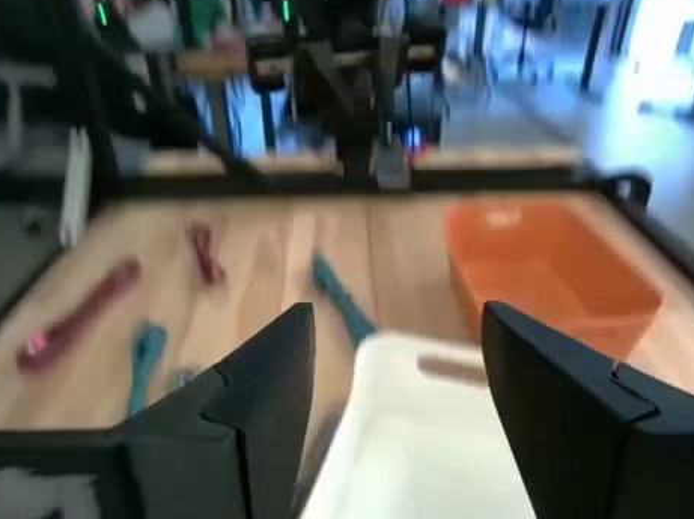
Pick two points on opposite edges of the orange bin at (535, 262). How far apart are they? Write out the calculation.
Real size ≈ 21.4 cm
Edge pixels: (451, 255), (657, 292)
Size in the image = √((657 - 451)² + (292 - 255)²) = 209 px
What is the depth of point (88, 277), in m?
0.55
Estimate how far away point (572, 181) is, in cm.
73.2
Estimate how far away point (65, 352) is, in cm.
44.9
